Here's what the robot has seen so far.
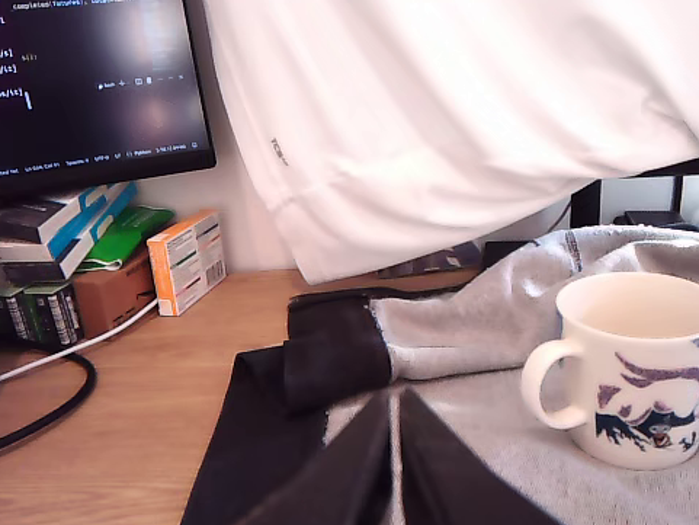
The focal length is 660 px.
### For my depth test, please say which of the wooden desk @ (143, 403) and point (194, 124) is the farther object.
Point (194, 124)

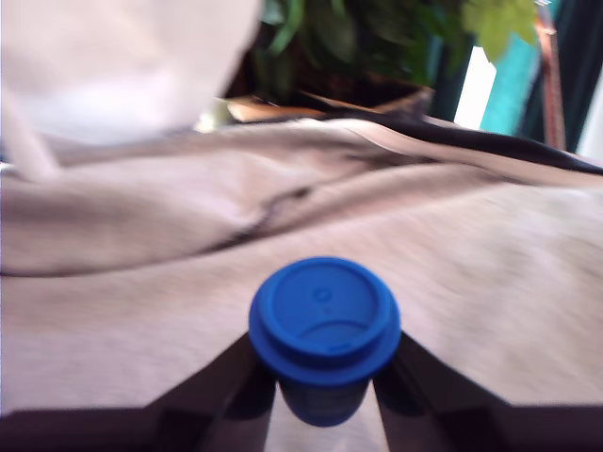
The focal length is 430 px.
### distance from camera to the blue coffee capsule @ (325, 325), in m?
Roughly 0.087 metres

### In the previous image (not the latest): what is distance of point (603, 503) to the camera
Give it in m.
Roughly 0.335 metres

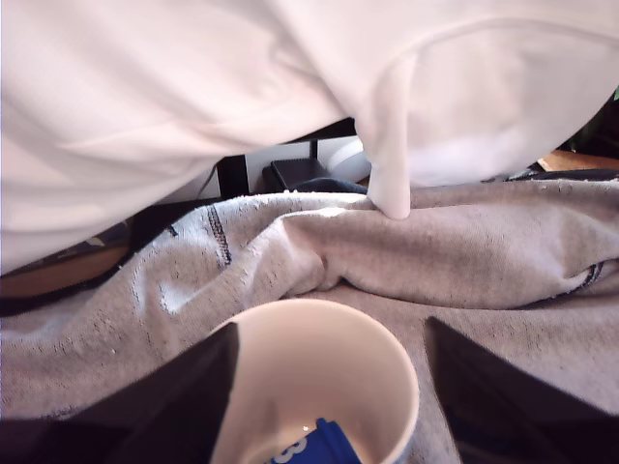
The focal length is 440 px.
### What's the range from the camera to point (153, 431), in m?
Roughly 0.082 metres

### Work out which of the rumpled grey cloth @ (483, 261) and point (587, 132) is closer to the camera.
The rumpled grey cloth @ (483, 261)

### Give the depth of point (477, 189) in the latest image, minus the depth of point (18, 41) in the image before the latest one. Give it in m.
0.126 metres

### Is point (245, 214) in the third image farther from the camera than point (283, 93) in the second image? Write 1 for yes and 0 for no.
0

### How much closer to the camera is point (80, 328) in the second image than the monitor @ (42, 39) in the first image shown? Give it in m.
0.337 metres

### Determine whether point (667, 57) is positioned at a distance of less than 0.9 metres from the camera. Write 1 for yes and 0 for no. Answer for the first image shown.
1

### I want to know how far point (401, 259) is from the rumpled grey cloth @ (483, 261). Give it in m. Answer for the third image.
Roughly 0.051 metres

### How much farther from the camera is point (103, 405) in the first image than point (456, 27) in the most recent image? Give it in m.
0.253 metres

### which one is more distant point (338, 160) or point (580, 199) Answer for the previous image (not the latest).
Point (338, 160)

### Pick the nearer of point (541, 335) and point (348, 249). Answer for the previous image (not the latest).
Point (541, 335)

